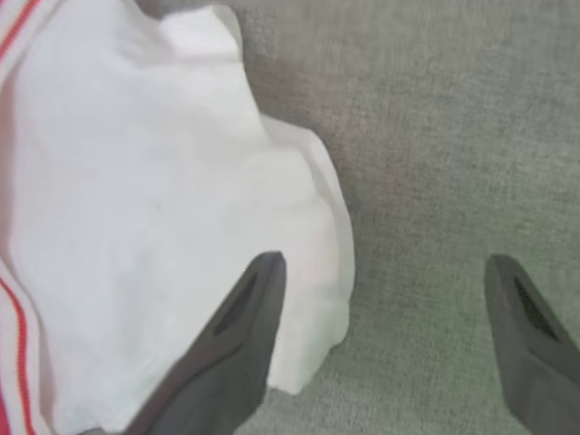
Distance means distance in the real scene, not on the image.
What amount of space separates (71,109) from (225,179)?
0.160 ft

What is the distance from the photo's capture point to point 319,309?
0.434ft

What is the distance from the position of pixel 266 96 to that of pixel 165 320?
0.223 ft

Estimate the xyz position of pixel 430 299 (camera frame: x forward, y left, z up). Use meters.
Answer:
(0.140, -0.039, -0.023)

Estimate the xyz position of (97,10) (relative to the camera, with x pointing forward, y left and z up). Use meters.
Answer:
(0.143, 0.052, 0.056)

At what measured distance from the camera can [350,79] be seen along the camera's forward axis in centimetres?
14.2

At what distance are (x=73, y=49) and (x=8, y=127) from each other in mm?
31

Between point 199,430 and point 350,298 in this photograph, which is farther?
point 350,298

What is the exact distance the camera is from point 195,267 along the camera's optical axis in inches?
5.71

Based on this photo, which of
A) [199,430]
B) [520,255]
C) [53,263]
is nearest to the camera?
[199,430]

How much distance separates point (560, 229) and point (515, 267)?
1.55 inches

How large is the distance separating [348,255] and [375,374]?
3.8 centimetres

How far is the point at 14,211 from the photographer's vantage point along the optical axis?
0.529 feet

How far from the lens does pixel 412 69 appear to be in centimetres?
13.7

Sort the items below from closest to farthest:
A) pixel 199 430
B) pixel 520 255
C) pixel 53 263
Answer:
1. pixel 199 430
2. pixel 520 255
3. pixel 53 263

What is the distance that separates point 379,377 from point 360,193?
0.052m

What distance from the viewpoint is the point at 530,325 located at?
0.089 m

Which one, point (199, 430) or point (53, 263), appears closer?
point (199, 430)

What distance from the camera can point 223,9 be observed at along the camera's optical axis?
141 mm

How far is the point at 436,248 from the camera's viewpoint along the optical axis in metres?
0.138

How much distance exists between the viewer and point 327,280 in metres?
0.131

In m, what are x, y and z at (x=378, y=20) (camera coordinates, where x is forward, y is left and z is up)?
(0.139, -0.025, 0.056)

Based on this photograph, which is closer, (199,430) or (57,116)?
(199,430)
